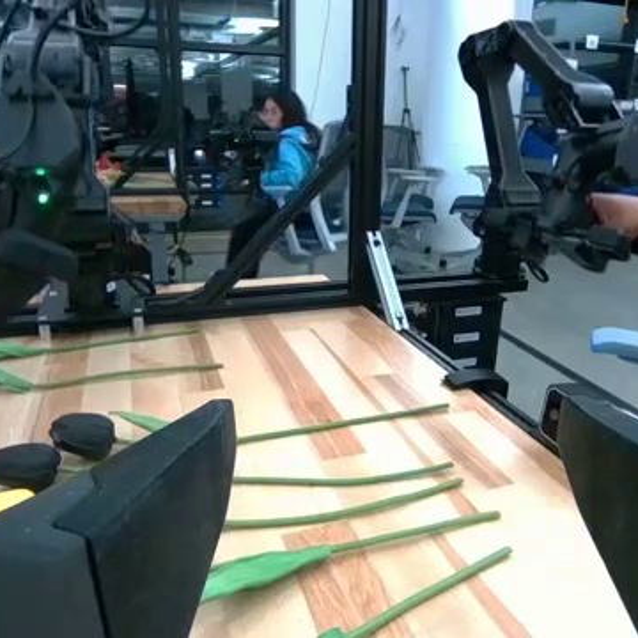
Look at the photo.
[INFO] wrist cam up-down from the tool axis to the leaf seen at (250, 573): down by 20 cm
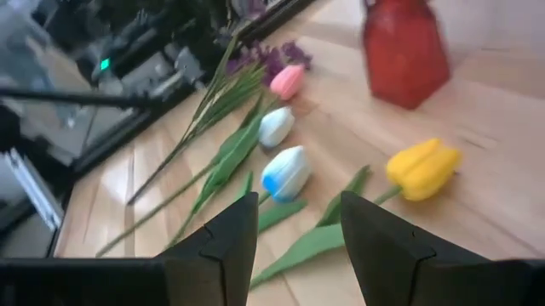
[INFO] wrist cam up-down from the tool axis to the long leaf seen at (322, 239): down by 6 cm
